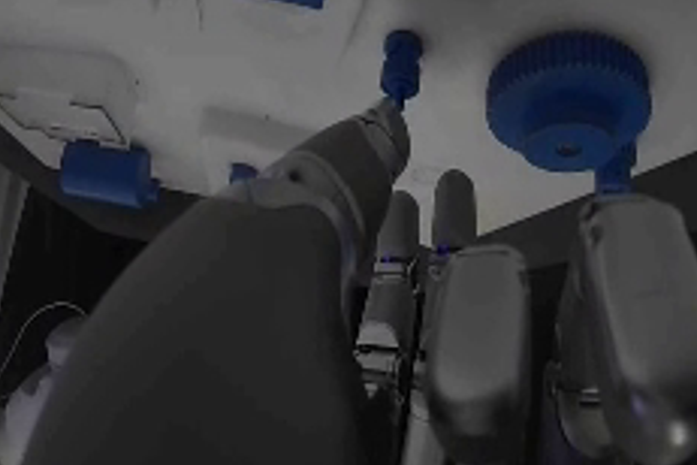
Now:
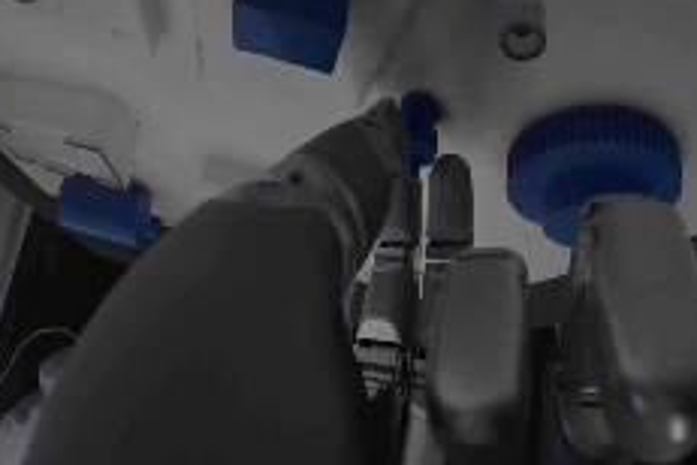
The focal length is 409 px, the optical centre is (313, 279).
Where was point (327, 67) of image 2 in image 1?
[316, 5]
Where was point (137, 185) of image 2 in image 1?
[138, 146]
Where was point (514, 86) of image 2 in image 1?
[486, 16]
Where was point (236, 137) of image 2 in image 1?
[233, 86]
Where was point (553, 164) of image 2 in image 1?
[528, 89]
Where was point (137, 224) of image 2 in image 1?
[138, 186]
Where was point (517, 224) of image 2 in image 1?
[499, 152]
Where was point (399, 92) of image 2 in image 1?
[384, 34]
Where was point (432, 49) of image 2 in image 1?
out of view
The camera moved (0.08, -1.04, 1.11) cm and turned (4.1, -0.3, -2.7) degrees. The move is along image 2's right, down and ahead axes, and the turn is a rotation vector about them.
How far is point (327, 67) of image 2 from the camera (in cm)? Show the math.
Match in image 1: (316, 5)
Lens distortion: too large to triangulate
Depth ≈ 7.8 cm
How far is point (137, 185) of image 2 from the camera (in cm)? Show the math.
Match in image 1: (138, 146)
Lens distortion: too large to triangulate
Depth ≈ 24.8 cm
